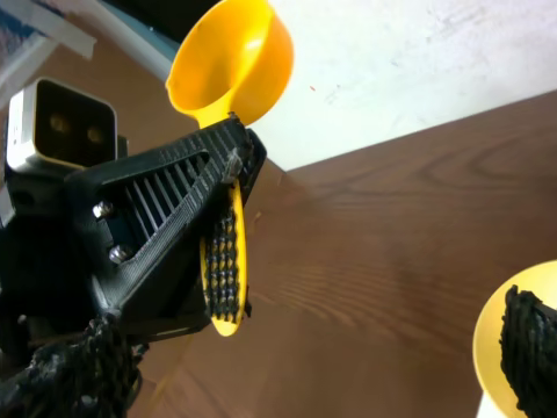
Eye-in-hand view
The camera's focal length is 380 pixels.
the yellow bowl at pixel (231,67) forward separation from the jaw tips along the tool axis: 13.5 cm
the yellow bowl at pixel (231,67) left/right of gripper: left
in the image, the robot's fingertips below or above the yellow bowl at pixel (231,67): below
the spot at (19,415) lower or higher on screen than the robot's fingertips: lower
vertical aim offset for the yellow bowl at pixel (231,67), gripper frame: up 5.6 cm
